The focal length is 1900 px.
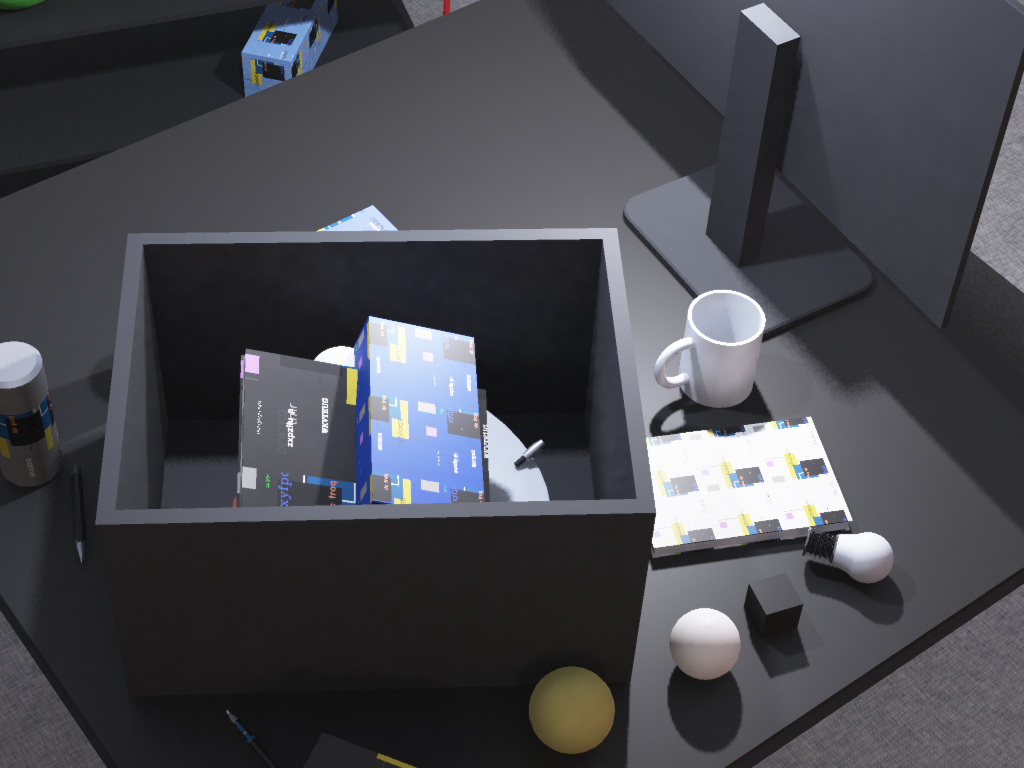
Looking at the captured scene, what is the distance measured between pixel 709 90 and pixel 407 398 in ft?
1.77

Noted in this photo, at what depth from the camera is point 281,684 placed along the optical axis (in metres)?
1.51

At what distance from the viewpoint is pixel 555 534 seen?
1.39m

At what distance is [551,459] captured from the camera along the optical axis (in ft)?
5.54

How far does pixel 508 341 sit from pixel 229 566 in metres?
0.37

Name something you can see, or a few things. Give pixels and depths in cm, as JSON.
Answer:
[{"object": "ball", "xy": [571, 710], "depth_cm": 144.4}, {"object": "bulb", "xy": [853, 554], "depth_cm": 158.9}]

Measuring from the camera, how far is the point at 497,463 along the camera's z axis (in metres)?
1.61

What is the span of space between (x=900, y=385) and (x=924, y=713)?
0.70 m

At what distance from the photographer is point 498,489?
1599 millimetres

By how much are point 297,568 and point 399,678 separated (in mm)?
166

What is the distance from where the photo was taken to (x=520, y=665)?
150.9 cm

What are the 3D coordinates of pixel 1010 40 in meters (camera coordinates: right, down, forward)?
(0.374, -0.258, 1.427)

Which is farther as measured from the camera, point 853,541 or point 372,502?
point 853,541

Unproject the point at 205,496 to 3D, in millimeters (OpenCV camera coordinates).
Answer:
(-265, 97, 1644)

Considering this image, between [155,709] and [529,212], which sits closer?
[155,709]

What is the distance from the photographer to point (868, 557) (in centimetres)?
158.3

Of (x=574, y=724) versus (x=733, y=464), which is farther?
(x=733, y=464)

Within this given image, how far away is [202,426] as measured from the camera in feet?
5.57
